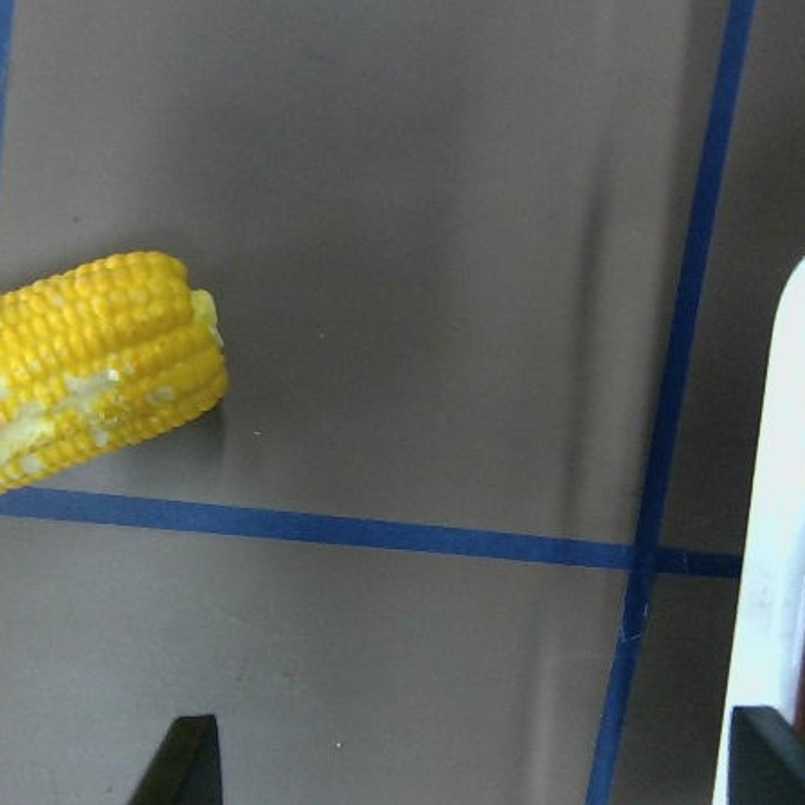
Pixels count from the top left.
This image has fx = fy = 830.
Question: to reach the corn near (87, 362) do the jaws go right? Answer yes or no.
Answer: No

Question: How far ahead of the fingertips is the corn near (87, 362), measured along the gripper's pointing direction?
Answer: Approx. 6.8 centimetres

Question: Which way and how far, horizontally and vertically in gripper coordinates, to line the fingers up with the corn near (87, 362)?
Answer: Left by 9.6 centimetres, then up by 6.8 centimetres

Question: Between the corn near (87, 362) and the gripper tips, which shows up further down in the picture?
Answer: The gripper tips

